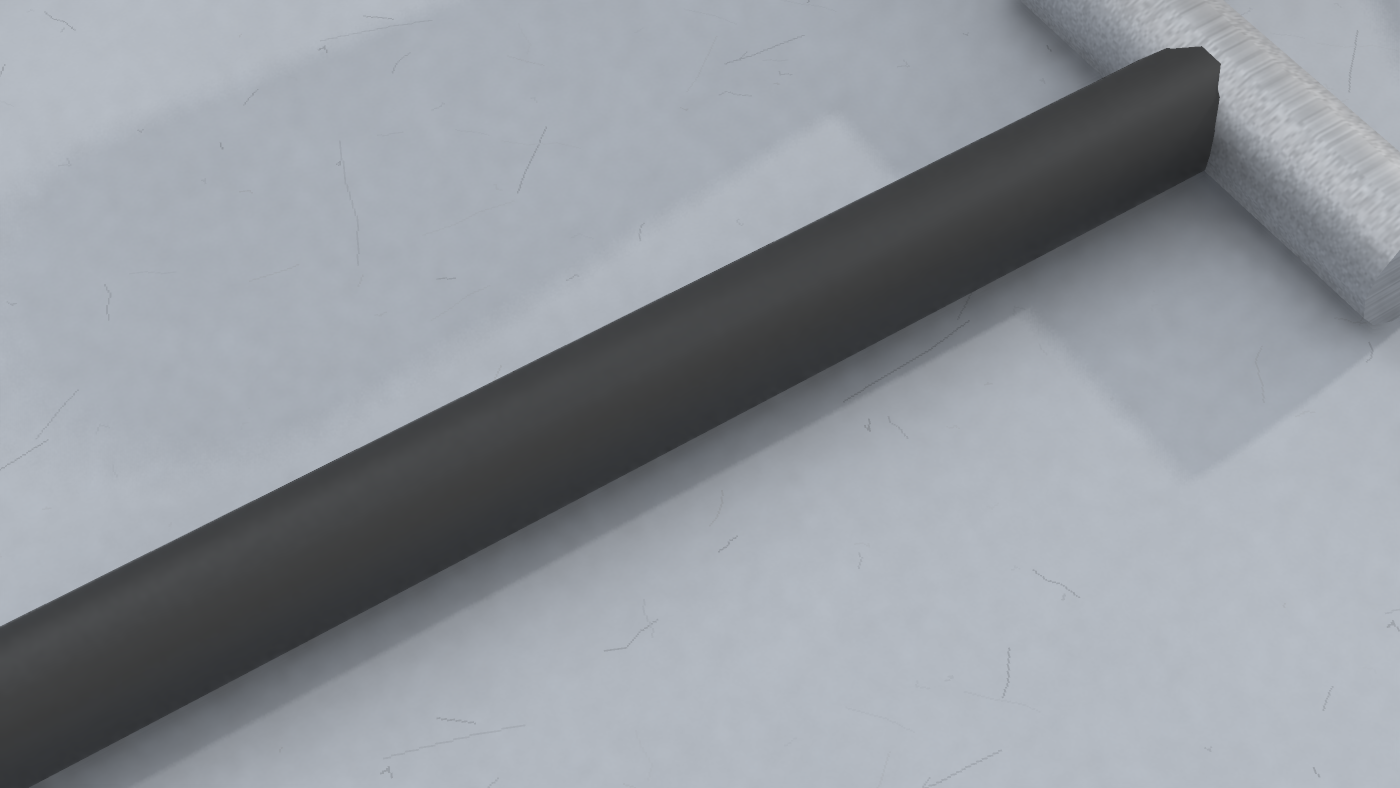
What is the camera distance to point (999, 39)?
0.470 metres

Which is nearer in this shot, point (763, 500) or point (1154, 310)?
point (763, 500)

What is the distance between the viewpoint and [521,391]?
381 millimetres

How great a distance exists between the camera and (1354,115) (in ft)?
1.385

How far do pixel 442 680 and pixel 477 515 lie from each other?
0.093ft

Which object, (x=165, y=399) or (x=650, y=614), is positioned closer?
(x=650, y=614)

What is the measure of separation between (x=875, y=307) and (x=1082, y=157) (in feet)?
0.166

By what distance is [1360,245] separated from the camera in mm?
407

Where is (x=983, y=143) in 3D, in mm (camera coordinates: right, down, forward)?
(52, -46, 419)

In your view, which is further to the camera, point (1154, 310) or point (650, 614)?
point (1154, 310)

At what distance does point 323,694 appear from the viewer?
37.5 centimetres

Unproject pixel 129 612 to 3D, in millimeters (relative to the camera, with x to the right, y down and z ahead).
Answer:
(-89, 34, 355)

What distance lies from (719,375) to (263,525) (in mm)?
82

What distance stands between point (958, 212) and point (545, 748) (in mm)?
122

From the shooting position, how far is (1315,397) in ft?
1.352

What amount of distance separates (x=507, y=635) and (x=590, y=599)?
0.016 metres

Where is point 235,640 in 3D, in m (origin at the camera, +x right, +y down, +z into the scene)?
(-0.074, 0.039, 0.360)

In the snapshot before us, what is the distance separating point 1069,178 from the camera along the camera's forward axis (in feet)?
1.362

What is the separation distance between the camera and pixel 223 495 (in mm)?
400

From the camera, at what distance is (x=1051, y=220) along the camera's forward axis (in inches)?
16.35

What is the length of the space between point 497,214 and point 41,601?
4.52 inches
